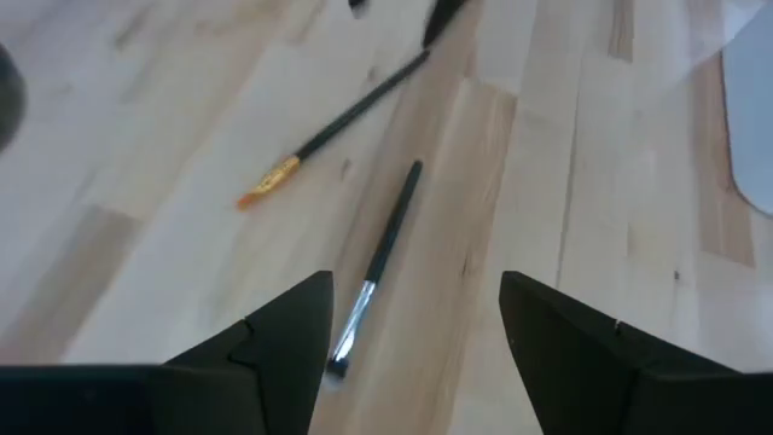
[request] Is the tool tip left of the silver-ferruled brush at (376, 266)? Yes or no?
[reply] no
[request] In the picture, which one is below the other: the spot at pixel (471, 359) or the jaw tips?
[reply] the spot at pixel (471, 359)
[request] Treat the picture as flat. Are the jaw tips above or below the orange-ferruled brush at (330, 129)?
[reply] below
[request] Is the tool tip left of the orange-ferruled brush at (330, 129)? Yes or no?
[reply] no
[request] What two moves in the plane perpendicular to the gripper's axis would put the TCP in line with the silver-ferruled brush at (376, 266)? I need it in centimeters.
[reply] 1.7 left; 3.8 down
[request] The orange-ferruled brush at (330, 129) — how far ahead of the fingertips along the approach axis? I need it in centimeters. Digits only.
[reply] 14.8
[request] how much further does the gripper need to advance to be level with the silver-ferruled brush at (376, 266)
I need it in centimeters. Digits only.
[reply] 9.0
